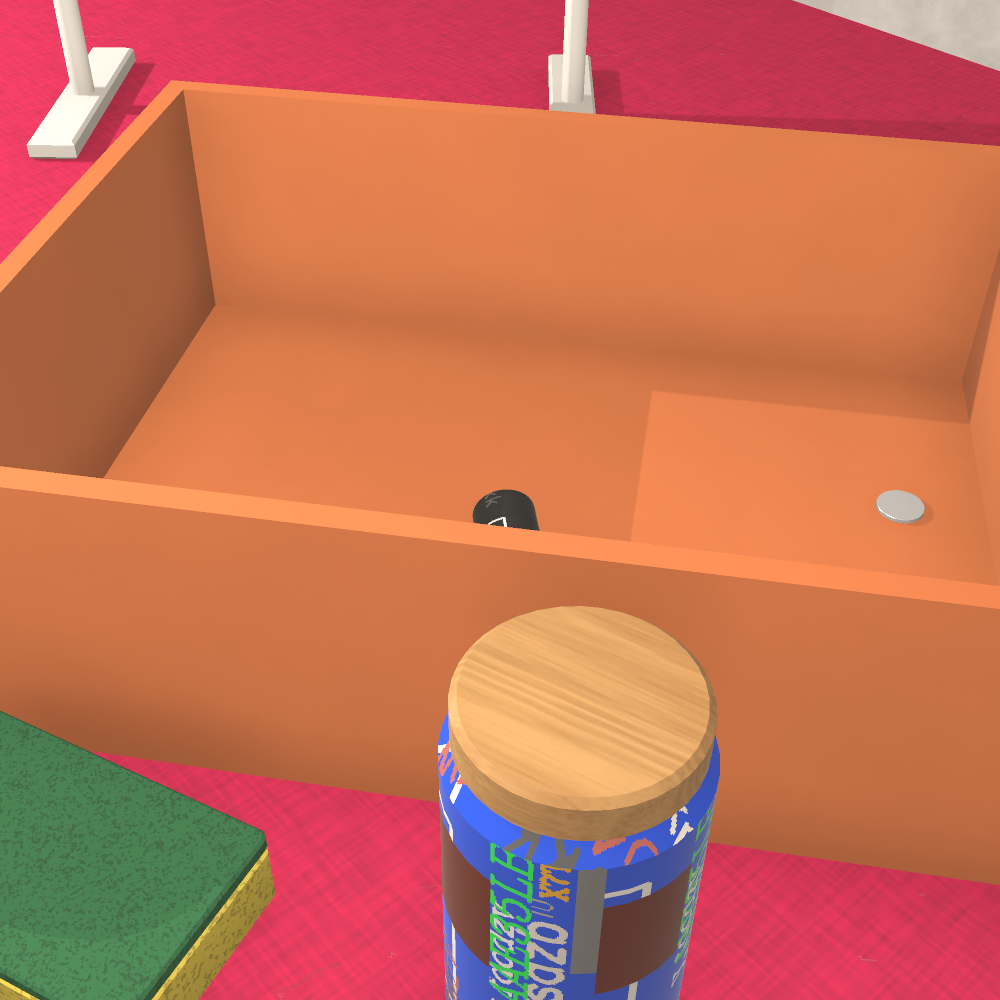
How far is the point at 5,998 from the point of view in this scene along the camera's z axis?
0.376 metres

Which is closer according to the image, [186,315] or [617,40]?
[186,315]

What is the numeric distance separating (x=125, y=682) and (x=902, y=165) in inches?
15.51

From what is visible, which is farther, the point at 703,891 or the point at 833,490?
the point at 833,490

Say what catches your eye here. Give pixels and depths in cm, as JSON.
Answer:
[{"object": "coin", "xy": [900, 506], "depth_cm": 56.5}]

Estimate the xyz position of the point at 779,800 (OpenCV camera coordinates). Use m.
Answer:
(0.089, 0.096, 0.418)

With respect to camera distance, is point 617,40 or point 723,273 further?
point 617,40

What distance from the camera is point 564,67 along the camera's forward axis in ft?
2.824

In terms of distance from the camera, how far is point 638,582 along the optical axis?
0.369m

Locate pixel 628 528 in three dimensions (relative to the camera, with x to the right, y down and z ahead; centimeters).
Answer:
(5.4, 1.2, 55.5)

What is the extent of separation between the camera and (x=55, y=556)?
0.403 metres

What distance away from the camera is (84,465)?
558mm

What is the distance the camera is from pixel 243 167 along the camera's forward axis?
25.02 inches

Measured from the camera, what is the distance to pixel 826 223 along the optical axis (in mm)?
603

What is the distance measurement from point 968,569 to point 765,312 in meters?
0.168

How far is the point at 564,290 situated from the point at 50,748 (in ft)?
1.115

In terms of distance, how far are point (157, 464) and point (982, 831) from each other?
371mm

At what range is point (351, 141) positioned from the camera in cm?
61.7
